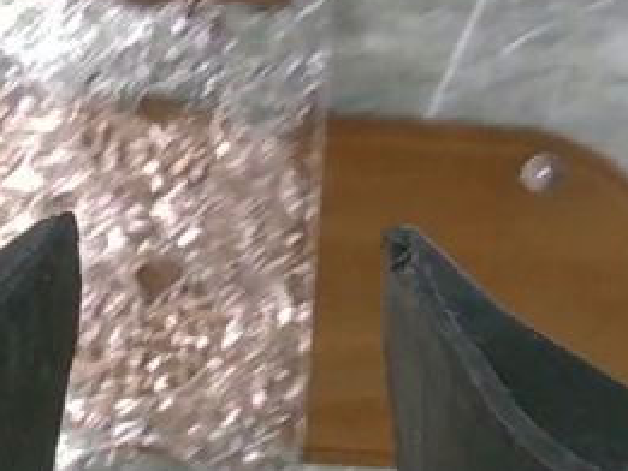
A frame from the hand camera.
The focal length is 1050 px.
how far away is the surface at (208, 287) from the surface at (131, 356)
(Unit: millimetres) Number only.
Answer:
24
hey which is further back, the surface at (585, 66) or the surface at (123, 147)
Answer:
surface at (585, 66)
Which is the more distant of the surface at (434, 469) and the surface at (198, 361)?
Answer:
surface at (198, 361)
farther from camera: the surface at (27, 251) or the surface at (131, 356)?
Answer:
surface at (131, 356)
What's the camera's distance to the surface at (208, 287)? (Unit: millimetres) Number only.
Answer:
233
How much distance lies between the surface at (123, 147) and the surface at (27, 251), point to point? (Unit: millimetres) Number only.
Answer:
99
